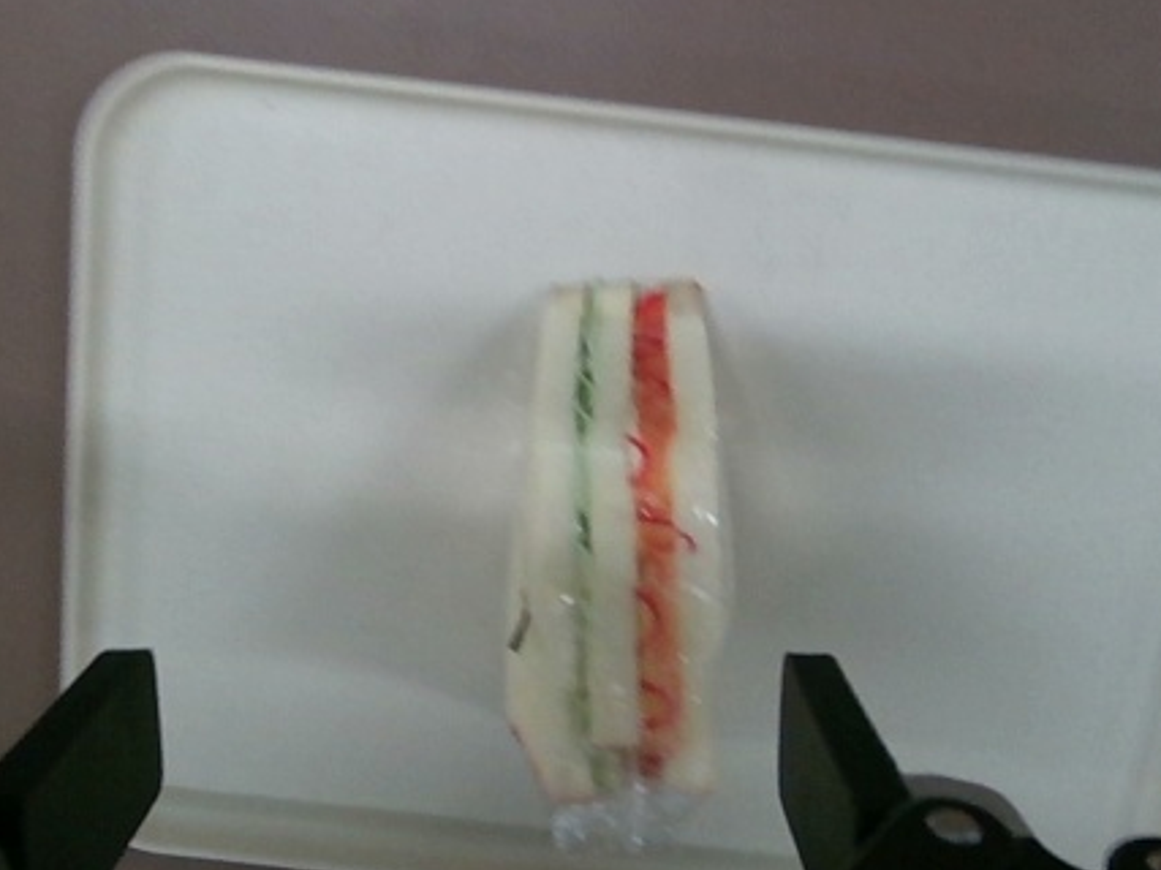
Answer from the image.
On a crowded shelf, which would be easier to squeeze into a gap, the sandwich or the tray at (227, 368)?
The sandwich.
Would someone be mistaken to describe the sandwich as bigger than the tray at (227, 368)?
Yes.
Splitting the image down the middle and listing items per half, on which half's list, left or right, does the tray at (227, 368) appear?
Left.
